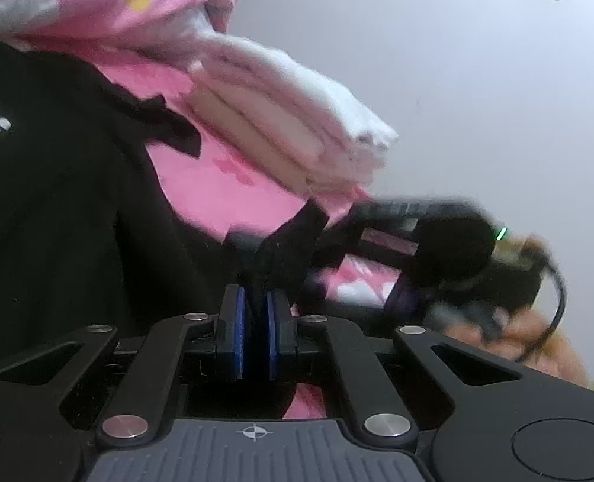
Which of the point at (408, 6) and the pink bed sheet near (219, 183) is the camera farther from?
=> point at (408, 6)
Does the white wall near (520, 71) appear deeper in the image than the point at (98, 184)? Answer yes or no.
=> yes
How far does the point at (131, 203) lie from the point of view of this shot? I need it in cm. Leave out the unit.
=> 26.4
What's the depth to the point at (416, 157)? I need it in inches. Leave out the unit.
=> 54.2
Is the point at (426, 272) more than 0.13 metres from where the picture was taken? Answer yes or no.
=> yes
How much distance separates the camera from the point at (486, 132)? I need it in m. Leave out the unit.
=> 1.260
